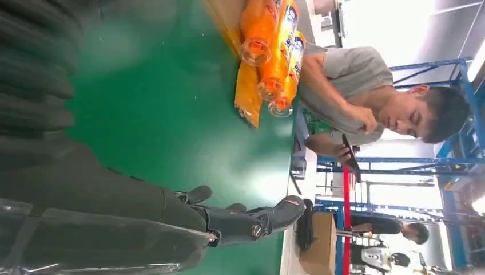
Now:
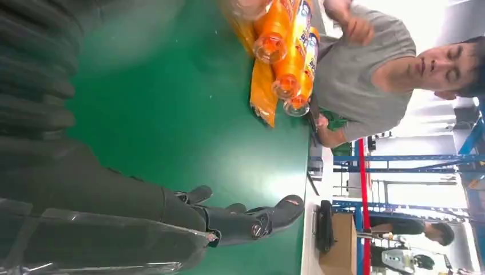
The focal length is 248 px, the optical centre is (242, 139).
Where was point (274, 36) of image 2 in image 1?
[259, 40]
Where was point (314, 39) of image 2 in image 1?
[299, 43]
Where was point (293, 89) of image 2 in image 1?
[277, 91]
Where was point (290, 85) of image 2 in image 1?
[274, 87]
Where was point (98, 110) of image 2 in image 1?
[84, 109]
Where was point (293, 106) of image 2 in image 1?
[277, 107]
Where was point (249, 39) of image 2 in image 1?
[235, 41]
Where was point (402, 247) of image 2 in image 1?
[381, 245]
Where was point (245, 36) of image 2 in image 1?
[231, 39]
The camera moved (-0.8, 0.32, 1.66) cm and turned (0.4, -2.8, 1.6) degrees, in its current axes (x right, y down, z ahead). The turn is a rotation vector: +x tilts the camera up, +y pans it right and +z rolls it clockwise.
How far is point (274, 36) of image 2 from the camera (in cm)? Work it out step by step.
In image 1: (259, 40)
Lens distortion: small
Corrected for the turn = (259, 40) rotated by (-0.4, 2.8, -1.6) degrees = (268, 41)
Disparity in x = 268 - 274 = -6 px, too small to triangulate
Depth by eye ≈ 44.9 cm
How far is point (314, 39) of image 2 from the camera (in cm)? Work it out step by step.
In image 1: (299, 43)
Lens distortion: small
Corrected for the turn = (299, 43) rotated by (-0.4, 2.8, -1.6) degrees = (309, 42)
Disparity in x = 309 - 314 = -5 px, too small to triangulate
Depth by eye ≈ 69.6 cm
